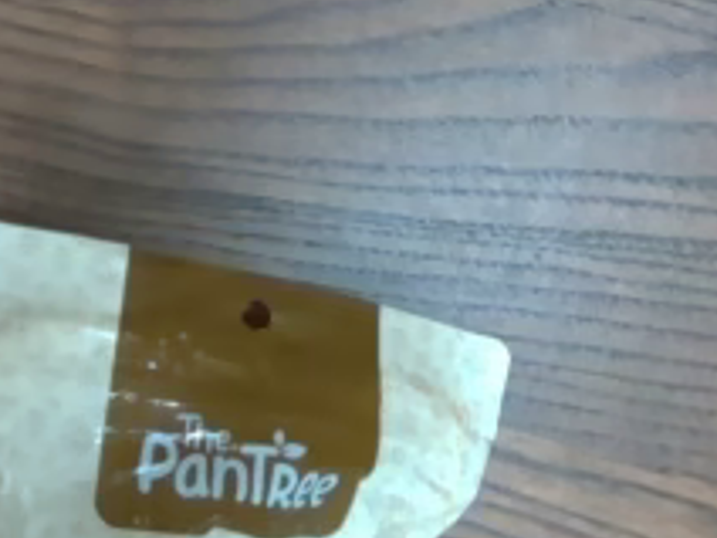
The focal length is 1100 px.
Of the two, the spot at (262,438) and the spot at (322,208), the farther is the spot at (322,208).
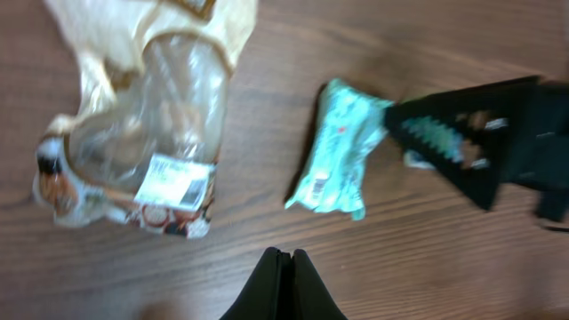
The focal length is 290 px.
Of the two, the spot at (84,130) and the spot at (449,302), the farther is the spot at (449,302).
